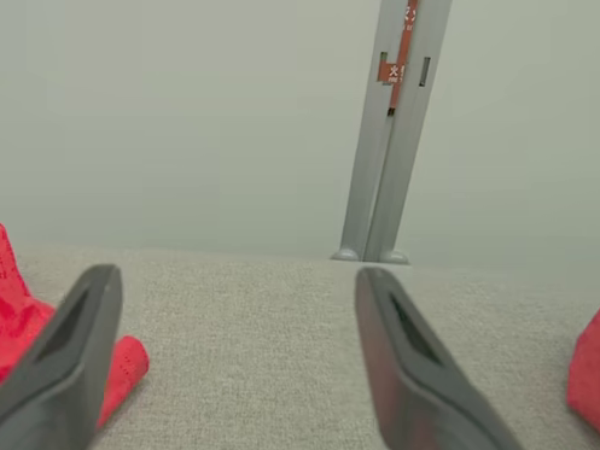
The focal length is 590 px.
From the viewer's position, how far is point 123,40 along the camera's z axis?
0.670 m

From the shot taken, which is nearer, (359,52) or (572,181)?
(359,52)

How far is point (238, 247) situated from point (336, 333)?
424 millimetres

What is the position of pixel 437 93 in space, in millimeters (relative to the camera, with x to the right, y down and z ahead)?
(162, -158, 744)

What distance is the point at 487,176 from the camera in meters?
0.793

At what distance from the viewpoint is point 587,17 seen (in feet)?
2.394

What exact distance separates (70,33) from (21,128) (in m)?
0.132

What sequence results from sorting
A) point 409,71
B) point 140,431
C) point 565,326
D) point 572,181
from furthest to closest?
point 572,181 → point 409,71 → point 565,326 → point 140,431

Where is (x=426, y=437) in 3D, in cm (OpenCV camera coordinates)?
(1.6, 2.8, 7.8)

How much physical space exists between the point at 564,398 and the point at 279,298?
18.2 cm

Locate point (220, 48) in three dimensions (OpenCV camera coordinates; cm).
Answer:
(-9.4, -20.5, 68.9)

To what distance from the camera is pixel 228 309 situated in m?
0.387

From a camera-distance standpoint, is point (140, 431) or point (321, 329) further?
point (321, 329)

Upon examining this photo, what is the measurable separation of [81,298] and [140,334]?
0.268m

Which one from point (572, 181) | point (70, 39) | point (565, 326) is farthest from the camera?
point (572, 181)

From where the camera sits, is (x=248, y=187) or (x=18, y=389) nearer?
(x=18, y=389)

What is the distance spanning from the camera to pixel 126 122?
70.5 cm

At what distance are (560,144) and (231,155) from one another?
412 millimetres

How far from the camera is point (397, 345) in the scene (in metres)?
0.088

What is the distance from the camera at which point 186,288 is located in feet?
1.337

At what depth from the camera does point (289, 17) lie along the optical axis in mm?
688

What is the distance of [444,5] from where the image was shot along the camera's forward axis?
2.318ft

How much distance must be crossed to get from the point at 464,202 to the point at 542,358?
440mm
